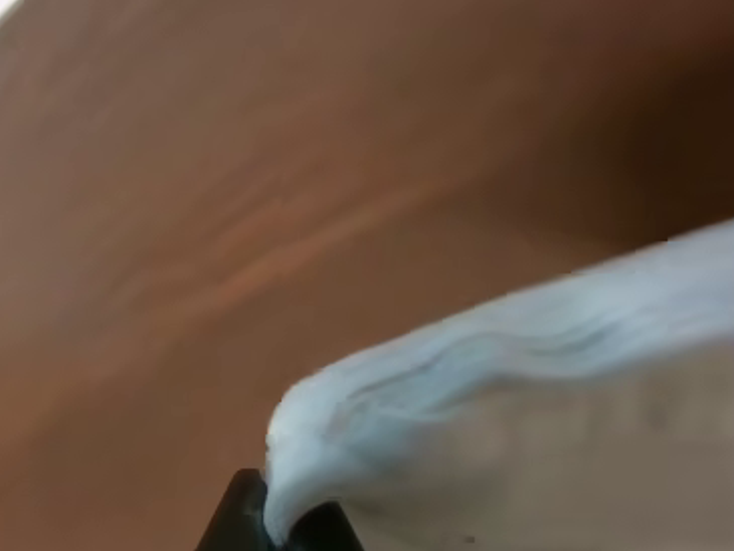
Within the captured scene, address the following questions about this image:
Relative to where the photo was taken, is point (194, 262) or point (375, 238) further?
point (194, 262)

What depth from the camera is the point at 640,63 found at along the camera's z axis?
0.278 metres

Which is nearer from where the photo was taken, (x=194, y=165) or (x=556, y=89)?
(x=556, y=89)

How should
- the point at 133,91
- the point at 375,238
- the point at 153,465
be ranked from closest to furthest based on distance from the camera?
the point at 375,238
the point at 153,465
the point at 133,91

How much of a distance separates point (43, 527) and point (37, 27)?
14.50 inches

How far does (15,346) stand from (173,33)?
0.763 feet

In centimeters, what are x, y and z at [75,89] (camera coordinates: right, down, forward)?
(-20.6, -13.2, 43.8)

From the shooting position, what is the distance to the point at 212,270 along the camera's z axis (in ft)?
1.151

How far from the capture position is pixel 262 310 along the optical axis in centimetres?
33.1

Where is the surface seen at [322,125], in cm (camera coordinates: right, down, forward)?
(-2.4, -7.7, 33.8)

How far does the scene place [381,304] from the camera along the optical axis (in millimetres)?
304

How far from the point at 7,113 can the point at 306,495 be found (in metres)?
0.499

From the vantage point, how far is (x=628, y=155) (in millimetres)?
272

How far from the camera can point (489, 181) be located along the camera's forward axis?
0.966 ft

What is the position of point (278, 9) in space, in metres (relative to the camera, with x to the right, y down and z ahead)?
(-0.051, -0.152, 0.369)

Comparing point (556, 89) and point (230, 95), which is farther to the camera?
point (230, 95)

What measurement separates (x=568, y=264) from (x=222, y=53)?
0.235 m

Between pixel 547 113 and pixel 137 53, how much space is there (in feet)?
0.893

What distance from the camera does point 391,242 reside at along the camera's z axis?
30.8 centimetres

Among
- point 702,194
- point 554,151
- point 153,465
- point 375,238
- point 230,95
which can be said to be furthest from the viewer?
point 230,95

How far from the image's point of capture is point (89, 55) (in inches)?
17.27

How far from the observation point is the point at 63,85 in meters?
0.446

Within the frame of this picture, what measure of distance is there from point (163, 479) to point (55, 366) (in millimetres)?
116
